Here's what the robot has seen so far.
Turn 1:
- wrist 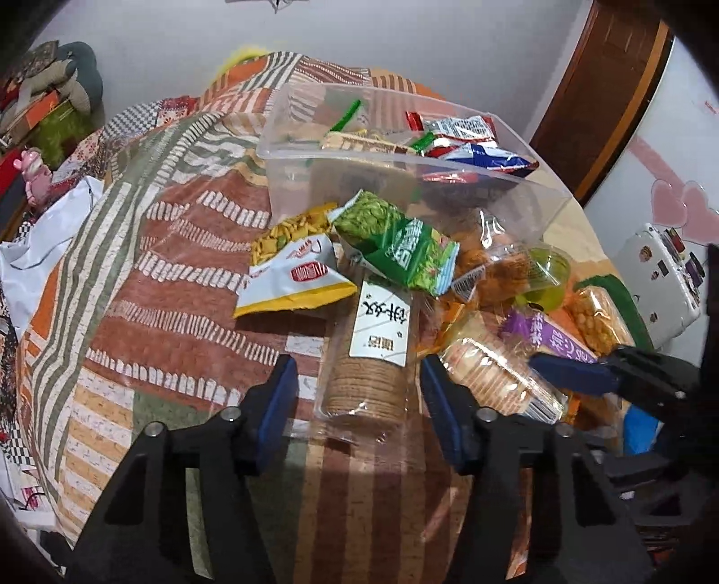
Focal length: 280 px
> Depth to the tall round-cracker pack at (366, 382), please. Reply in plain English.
From the viewpoint of this photo, the tall round-cracker pack at (366, 382) is 11.0 centimeters away.
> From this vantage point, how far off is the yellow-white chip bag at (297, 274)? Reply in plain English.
Relative to the camera, the yellow-white chip bag at (297, 274) sits at a depth of 14.0 centimeters.
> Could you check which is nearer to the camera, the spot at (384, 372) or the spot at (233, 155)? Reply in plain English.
Comparing the spot at (384, 372) and the spot at (233, 155), the smaller distance from the camera belongs to the spot at (384, 372).
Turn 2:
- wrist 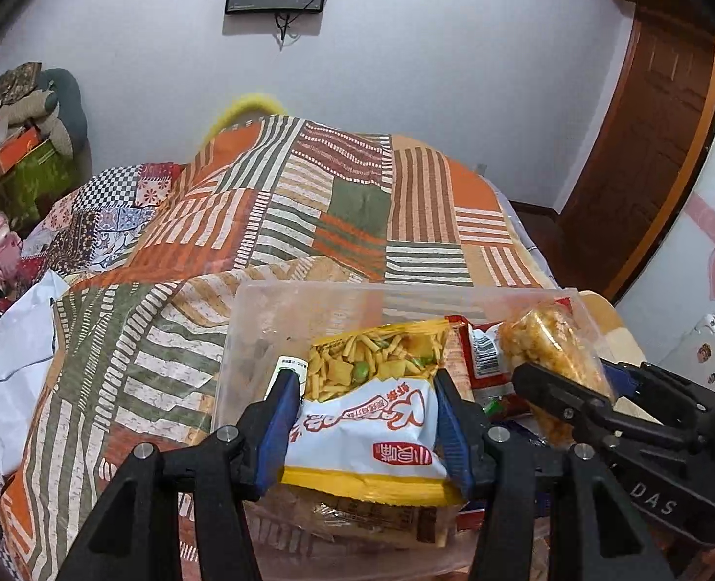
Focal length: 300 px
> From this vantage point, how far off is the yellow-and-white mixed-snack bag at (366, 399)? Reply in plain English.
The camera depth at the yellow-and-white mixed-snack bag at (366, 399) is 10.3 centimeters.
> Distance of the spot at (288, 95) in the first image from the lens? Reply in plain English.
The photo places the spot at (288, 95) in the first image at a depth of 21.5 centimeters.
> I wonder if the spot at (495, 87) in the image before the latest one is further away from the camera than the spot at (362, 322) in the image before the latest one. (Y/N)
Y.
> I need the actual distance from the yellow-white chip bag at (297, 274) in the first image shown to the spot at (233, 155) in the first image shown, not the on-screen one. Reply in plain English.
The direct distance between the yellow-white chip bag at (297, 274) in the first image shown and the spot at (233, 155) in the first image shown works out to 17.7 centimeters.
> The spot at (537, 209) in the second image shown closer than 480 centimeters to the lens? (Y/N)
Y.
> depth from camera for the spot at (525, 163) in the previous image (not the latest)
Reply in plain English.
Relative to the camera, the spot at (525, 163) in the previous image (not the latest) sits at a depth of 17.0 centimeters.
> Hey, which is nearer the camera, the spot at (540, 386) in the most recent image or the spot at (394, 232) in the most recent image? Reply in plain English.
Of the spot at (394, 232) in the most recent image and the spot at (540, 386) in the most recent image, the one nearer the lens is the spot at (540, 386) in the most recent image.
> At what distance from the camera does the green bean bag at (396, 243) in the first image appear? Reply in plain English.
The z-distance from the camera to the green bean bag at (396, 243) in the first image is 13.0 centimeters.
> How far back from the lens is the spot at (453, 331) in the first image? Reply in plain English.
The spot at (453, 331) in the first image appears at a camera distance of 13.9 centimeters.
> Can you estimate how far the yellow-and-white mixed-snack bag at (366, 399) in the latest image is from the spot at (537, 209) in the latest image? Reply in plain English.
The Euclidean distance from the spot at (537, 209) in the latest image to the yellow-and-white mixed-snack bag at (366, 399) in the latest image measures 236.3 centimeters.
